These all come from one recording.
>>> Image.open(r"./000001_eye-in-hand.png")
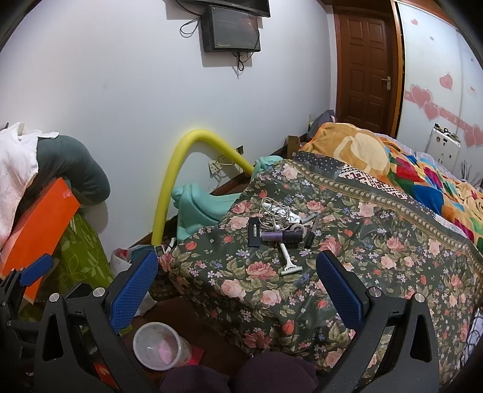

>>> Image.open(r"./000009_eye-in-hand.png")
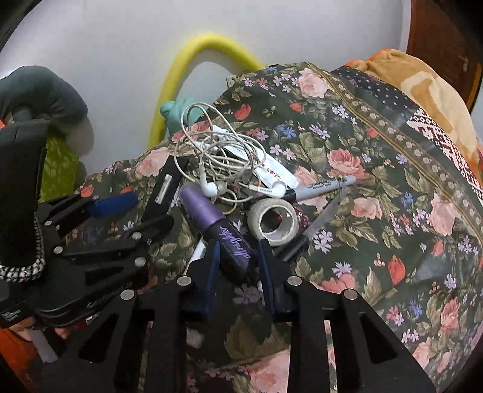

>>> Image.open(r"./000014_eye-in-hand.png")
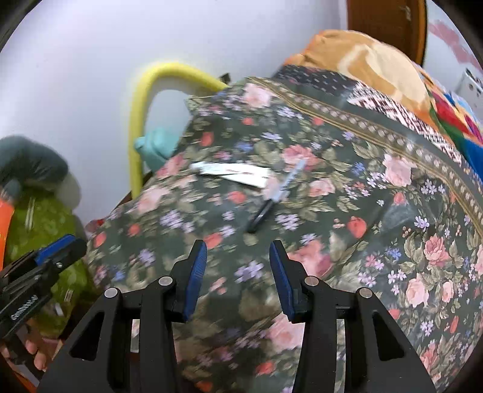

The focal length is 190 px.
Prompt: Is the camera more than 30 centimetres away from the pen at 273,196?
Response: No

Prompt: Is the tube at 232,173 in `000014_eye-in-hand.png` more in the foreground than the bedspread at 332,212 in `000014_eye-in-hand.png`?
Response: No

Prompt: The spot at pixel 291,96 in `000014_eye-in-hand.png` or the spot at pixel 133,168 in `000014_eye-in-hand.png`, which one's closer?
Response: The spot at pixel 291,96 in `000014_eye-in-hand.png`

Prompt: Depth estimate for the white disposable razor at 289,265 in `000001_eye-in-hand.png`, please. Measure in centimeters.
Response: Around 32.6 centimetres

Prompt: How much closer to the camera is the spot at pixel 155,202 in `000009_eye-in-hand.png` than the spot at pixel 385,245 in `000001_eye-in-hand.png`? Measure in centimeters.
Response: 18.4 centimetres

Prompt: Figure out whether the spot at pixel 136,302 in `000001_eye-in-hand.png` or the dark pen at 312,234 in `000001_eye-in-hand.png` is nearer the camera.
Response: The spot at pixel 136,302 in `000001_eye-in-hand.png`

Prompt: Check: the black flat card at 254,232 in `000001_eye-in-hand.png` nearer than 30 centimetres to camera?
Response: No

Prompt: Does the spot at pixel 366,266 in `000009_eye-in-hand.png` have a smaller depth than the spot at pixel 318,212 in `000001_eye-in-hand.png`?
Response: Yes

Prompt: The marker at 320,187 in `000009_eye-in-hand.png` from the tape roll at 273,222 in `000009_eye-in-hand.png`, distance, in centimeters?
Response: Around 6.2 centimetres

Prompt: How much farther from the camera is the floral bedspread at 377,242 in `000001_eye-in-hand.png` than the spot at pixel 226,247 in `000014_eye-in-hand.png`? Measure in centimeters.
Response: 15.5 centimetres

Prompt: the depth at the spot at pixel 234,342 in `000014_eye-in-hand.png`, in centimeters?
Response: Around 15.2 centimetres

